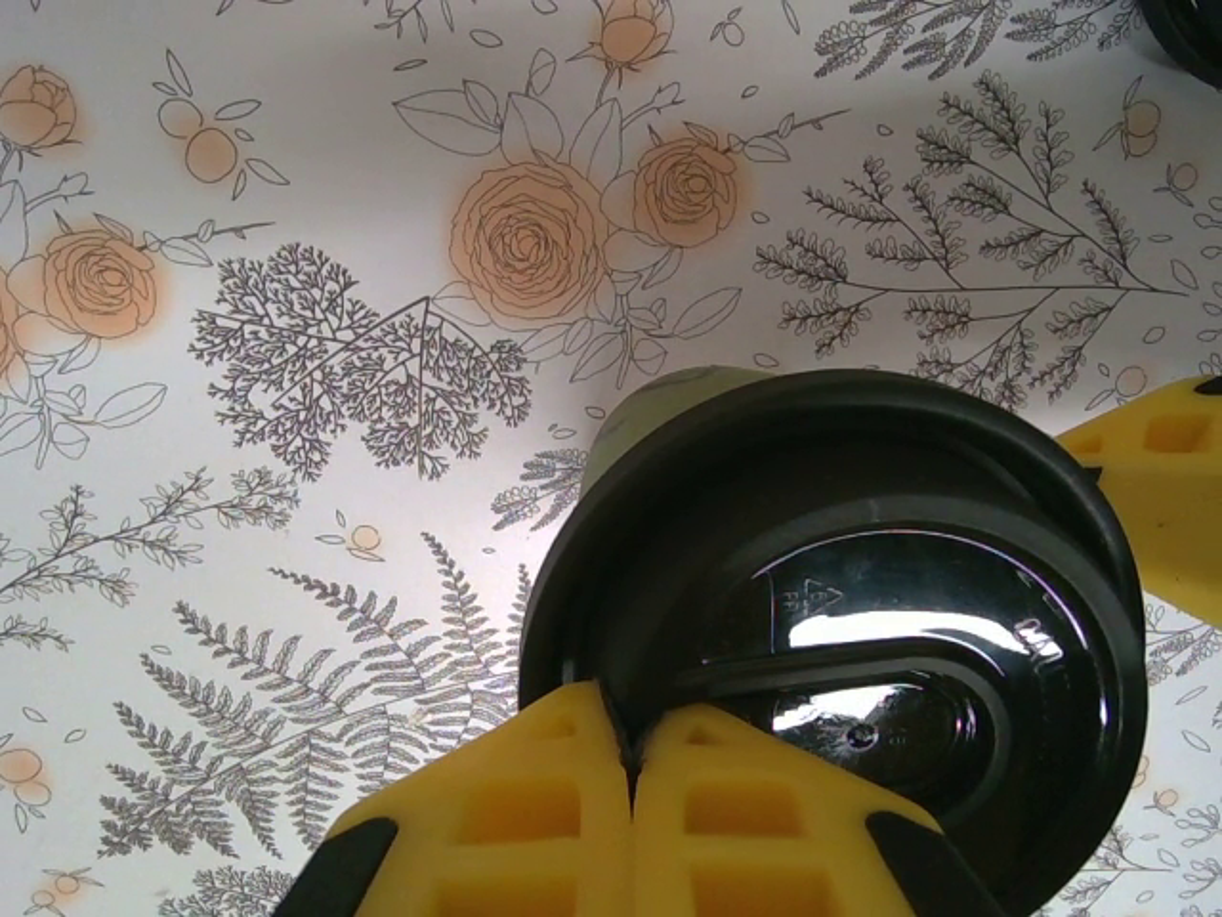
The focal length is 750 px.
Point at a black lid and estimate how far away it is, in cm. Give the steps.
Position in the image: (863, 562)
Edges: (594, 485), (1142, 719)
Apparent span = √((1142 − 594)² + (719 − 485)²) = 596 px
Physical span ≈ 7.7 cm
Depth = focal length × physical span ÷ apparent span = 750 × 7.7 ÷ 596 = 9.7 cm
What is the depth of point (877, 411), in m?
0.093
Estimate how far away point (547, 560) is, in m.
0.099
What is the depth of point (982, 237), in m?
0.196
